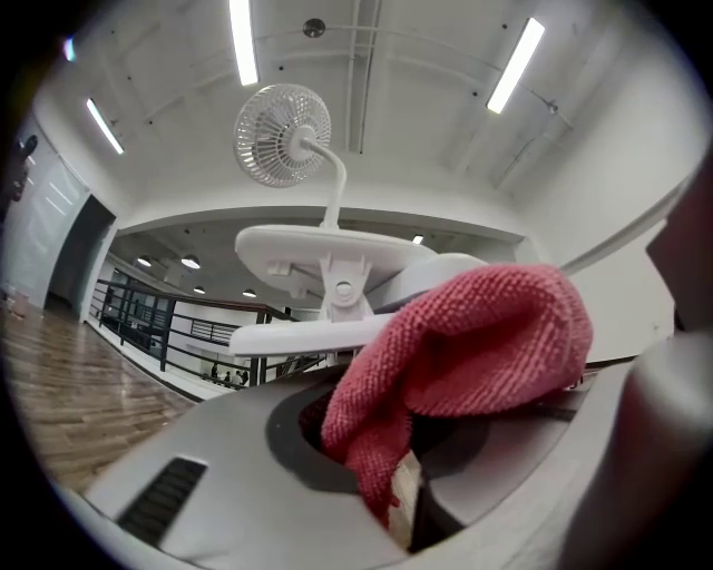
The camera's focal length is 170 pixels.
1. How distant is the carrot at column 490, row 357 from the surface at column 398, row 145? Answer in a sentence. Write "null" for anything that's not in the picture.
null
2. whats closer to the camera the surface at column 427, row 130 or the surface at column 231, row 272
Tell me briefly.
Looks like the surface at column 427, row 130.
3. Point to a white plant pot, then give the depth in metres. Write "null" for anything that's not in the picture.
null
